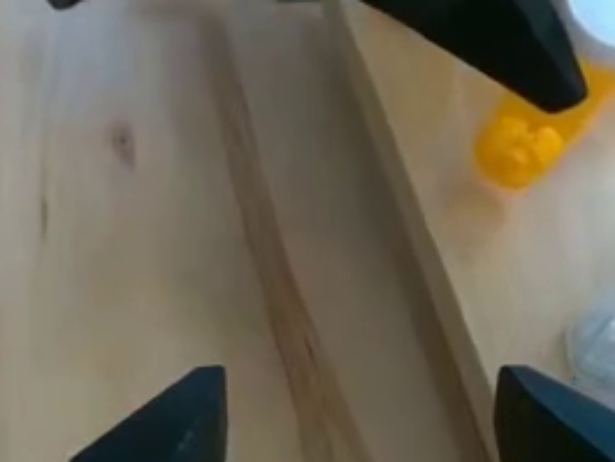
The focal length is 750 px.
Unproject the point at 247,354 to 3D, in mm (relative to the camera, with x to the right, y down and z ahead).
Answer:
(-18, 38, 229)

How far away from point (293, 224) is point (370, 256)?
0.094 ft

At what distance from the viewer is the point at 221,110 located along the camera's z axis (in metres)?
0.291

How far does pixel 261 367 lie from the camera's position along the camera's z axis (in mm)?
227

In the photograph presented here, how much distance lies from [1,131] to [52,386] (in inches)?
3.95

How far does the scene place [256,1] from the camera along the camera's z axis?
336 mm

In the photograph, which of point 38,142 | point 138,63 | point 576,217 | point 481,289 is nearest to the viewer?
point 481,289

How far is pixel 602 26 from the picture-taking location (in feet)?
0.531

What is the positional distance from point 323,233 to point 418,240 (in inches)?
2.01

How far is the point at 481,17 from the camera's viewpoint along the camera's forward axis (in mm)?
167

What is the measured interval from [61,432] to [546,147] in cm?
15.3

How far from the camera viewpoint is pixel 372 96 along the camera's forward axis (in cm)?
24.7

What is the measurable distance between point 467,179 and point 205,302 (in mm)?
89

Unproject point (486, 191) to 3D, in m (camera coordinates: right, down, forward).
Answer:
(0.053, -0.011, 0.227)

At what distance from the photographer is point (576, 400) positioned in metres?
0.090

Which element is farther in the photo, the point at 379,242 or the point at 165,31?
the point at 165,31

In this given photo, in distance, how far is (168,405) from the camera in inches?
3.55

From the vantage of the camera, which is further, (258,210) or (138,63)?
(138,63)

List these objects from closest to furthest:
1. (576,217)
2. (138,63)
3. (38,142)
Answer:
(576,217) < (38,142) < (138,63)

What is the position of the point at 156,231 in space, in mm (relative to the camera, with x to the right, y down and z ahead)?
(-50, 0, 250)

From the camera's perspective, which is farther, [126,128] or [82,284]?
[126,128]

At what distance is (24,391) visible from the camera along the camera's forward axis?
0.682 feet

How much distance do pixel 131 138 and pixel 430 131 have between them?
4.21 inches
